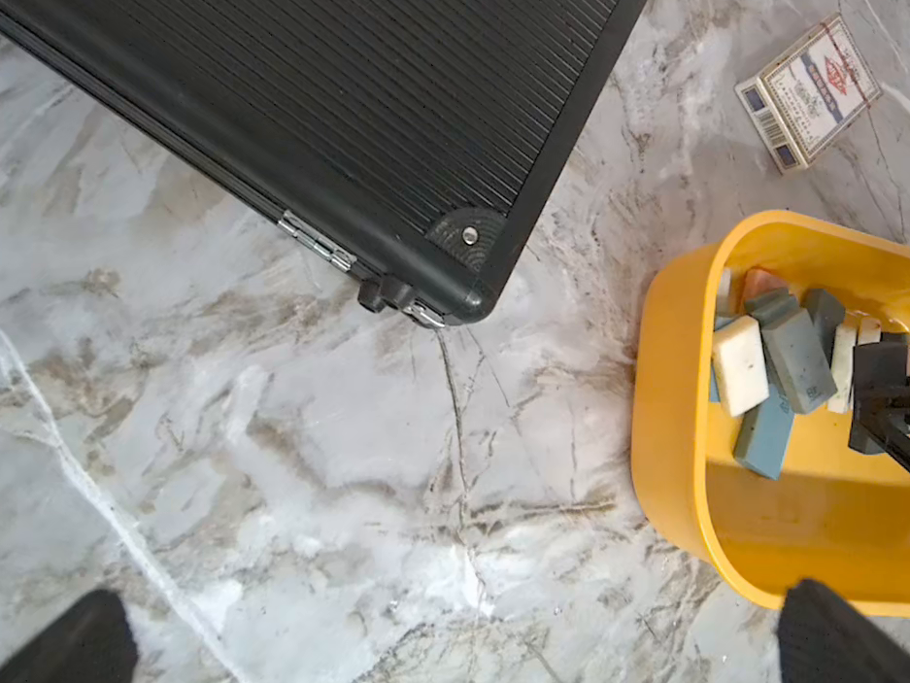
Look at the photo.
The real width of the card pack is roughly 2 in.
